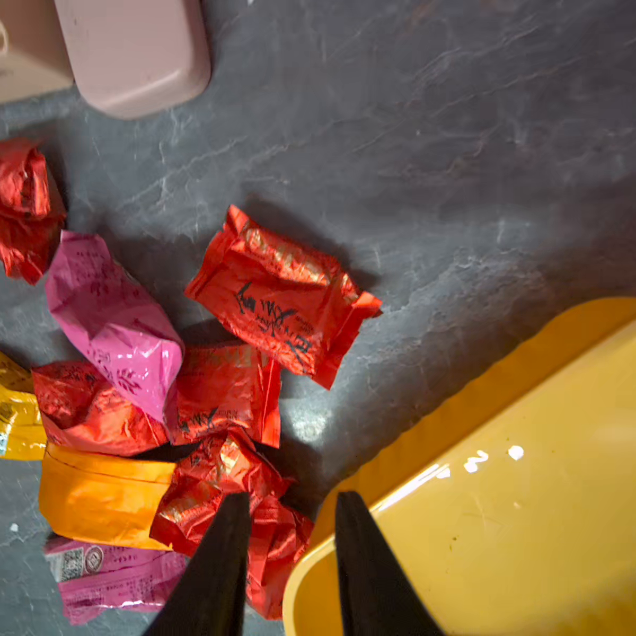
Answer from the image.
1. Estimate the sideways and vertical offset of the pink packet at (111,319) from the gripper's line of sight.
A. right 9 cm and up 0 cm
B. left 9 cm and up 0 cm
B. left 9 cm and up 0 cm
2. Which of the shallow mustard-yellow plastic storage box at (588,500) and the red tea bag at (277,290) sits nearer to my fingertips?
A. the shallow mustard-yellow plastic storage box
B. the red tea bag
B. the red tea bag
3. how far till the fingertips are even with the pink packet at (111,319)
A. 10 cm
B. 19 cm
A. 10 cm
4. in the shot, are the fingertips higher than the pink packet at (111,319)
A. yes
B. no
B. no
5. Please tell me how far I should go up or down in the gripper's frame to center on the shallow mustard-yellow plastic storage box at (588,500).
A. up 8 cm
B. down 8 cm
B. down 8 cm
